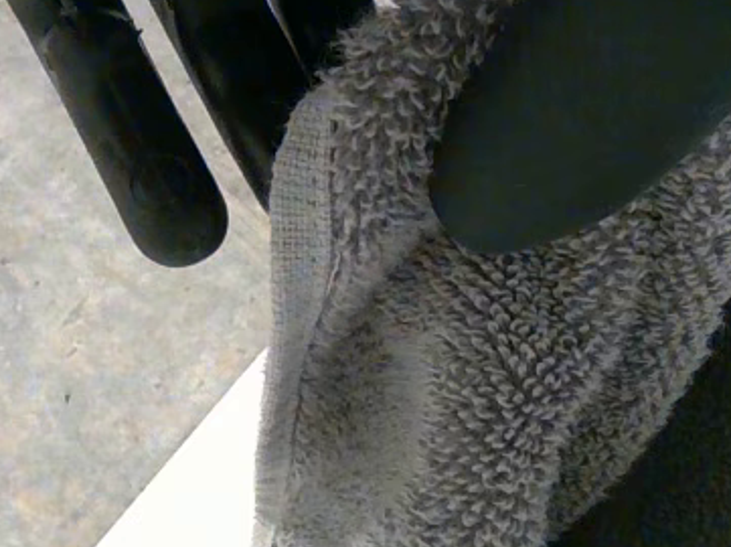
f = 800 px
Find the depth of the surface at (x=106, y=292).
[a] 1.427 m
[b] 6.272 m
[c] 2.992 m
[d] 0.681 m
[d] 0.681 m

If I'm looking through this camera, how far away is the surface at (x=219, y=363)?
[a] 0.712 m
[b] 1.095 m
[c] 1.684 m
[a] 0.712 m

Checking: how far is the surface at (x=69, y=231) from my camera right now?
[a] 0.672 m
[b] 0.386 m
[a] 0.672 m

